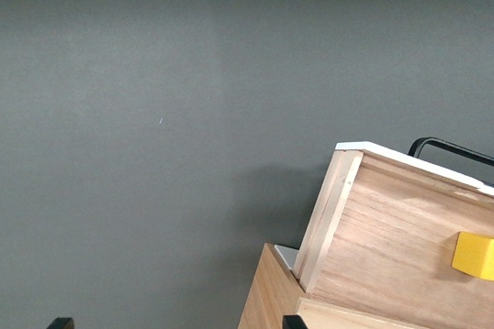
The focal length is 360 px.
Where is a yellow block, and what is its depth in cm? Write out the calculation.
Pixel: (474, 249)
Opposite edges: (472, 275), (480, 236)
Span in pixels = sqrt((480 - 472)**2 + (275 - 236)**2) = 40 px
Real span ~ 5.0 cm
Distance = focal length * real span / span in pixels = 360 * 5.0 / 40 = 45.0 cm
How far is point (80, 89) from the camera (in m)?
0.533
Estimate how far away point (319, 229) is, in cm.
42.6
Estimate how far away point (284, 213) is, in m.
0.575
